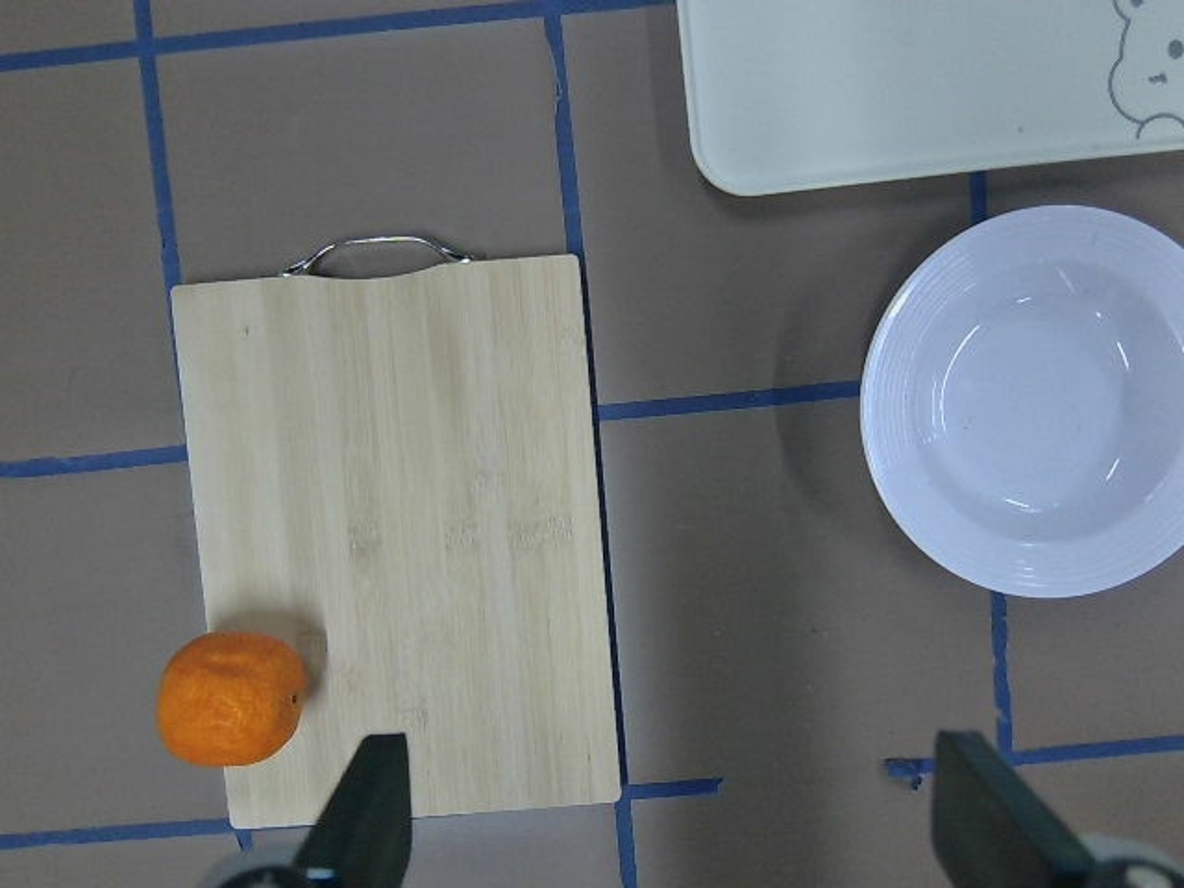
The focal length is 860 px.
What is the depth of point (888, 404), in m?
0.489
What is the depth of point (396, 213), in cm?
50.9
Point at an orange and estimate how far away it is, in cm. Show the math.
Location: (232, 696)
Opposite edges: (233, 631), (233, 766)
Apparent size = 766 − 631 = 135 px
Actual size ≈ 7.2 cm
Distance from the camera = focal length × actual size ÷ apparent size = 860 × 7.2 ÷ 135 = 45.9 cm
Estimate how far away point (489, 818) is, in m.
0.539
